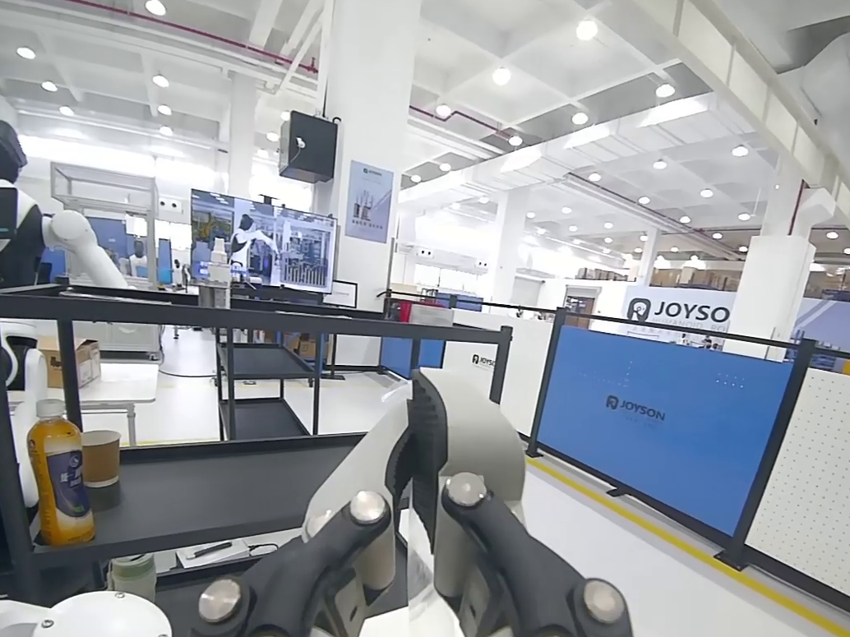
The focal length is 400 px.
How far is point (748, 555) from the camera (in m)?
1.876
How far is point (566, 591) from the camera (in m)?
0.068
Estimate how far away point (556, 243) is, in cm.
568.6
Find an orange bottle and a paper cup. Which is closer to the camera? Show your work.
Orange bottle: at (63, 471), depth ≈ 51.5 cm
Paper cup: at (102, 455), depth ≈ 66.8 cm
Depths: 51.5 < 66.8
Closer to the camera: orange bottle
